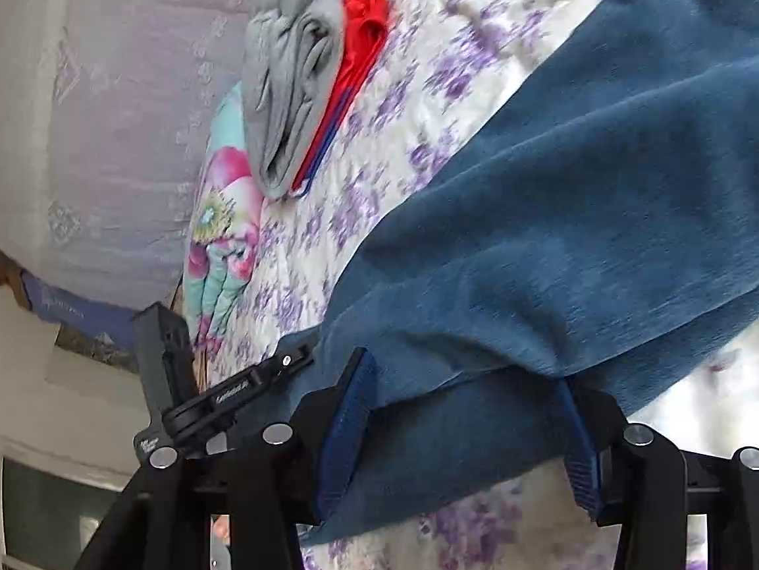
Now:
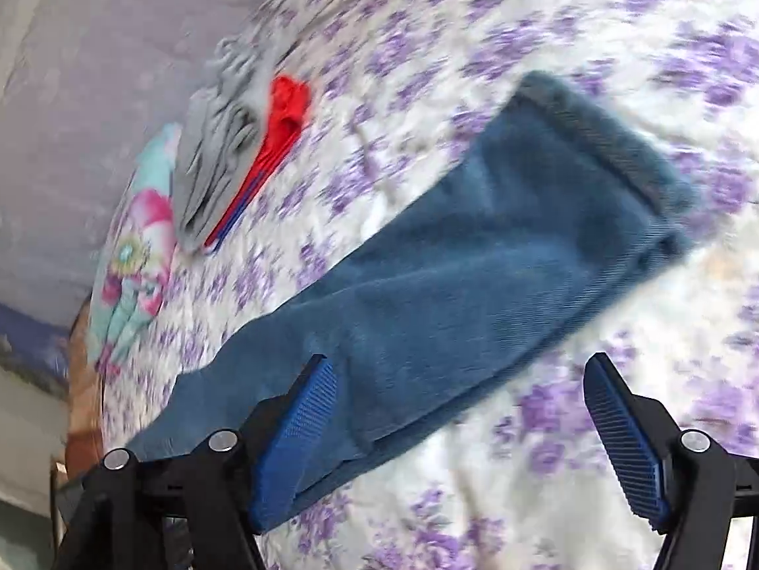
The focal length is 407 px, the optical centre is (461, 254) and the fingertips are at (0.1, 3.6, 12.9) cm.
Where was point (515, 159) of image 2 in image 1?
out of view
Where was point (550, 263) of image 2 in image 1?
out of view
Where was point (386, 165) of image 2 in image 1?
[511, 28]
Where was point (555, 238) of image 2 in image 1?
out of view
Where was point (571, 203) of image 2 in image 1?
out of view
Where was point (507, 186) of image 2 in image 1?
out of view
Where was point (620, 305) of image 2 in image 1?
out of view
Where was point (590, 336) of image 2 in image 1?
out of view
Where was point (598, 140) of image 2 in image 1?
out of view
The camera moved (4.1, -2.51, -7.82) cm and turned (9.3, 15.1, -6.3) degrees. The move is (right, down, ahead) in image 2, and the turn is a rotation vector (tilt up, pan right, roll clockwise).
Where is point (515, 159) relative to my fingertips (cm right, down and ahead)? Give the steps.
Same point in image 1: out of view, so can't triangulate
Estimated depth ≈ 17.9 cm
Right of the camera = (x - centre x) · depth / focal length = (515 - 461) · 17.9 / 407 = 2.4 cm
Down from the camera = (y - centre y) · depth / focal length = (159 - 254) · 17.9 / 407 = -4.2 cm
From the fingertips = (right, down, depth) - fingertips = (2.4, -4.2, 17.9) - (0.1, 3.6, 12.9) = (2.3, -7.8, 5.0) cm
Between the fingers? no
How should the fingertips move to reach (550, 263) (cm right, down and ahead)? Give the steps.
Same point in image 1: out of view, so can't triangulate
Estimated depth ≈ 15.9 cm
Right of the camera = (x - centre x) · depth / focal length = (550 - 461) · 15.9 / 407 = 3.5 cm
Down from the camera = (y - centre y) · depth / focal length = (263 - 254) · 15.9 / 407 = 0.4 cm
From the fingertips = (right, down, depth) - fingertips = (3.5, 0.4, 15.9) - (0.1, 3.6, 12.9) = (3.4, -3.2, 3.0) cm
Between the fingers? no
